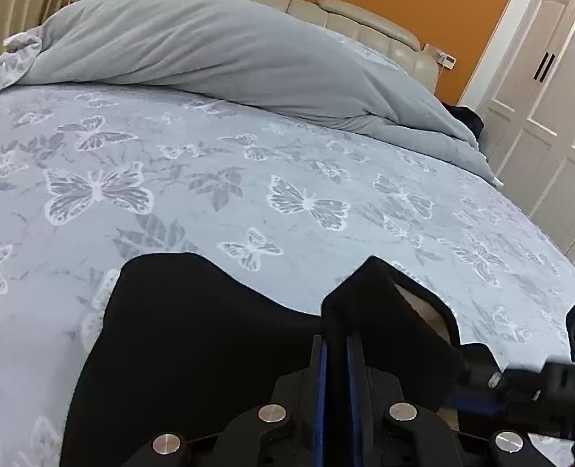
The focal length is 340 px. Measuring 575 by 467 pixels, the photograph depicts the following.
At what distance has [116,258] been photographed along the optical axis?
0.294m

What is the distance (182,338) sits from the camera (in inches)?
7.33

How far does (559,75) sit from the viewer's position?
53.88 inches

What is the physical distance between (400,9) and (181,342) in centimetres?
217.3

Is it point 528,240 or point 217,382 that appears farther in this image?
point 528,240

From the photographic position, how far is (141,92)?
0.742 meters

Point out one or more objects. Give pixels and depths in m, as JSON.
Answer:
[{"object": "bed sheet", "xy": [226, 178], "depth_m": 0.484}, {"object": "grey duvet", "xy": [226, 52], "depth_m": 0.736}]

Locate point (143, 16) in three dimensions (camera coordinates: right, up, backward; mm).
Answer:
(-369, 528, -654)

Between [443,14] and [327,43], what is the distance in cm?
149.3

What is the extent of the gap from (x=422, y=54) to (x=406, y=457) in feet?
6.955

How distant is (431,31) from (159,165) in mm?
2056

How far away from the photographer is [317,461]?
0.058 meters

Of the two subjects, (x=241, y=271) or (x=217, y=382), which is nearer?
(x=217, y=382)

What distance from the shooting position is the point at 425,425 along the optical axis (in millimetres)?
61

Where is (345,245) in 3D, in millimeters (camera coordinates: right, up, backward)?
(73, -16, -428)

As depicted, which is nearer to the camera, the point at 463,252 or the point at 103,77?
the point at 463,252

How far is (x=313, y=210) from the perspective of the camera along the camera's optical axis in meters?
0.483

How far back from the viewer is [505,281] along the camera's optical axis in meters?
0.497
